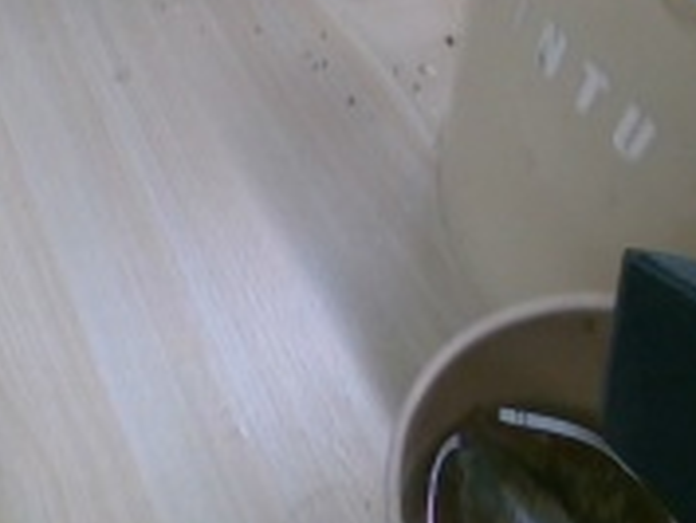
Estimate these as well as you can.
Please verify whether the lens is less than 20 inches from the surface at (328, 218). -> Yes.
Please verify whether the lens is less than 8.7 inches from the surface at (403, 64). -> No.
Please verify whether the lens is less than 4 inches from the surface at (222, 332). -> No.
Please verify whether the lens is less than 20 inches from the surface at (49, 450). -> Yes.
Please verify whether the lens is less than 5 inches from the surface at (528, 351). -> No.
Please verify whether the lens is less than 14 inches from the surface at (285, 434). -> Yes.
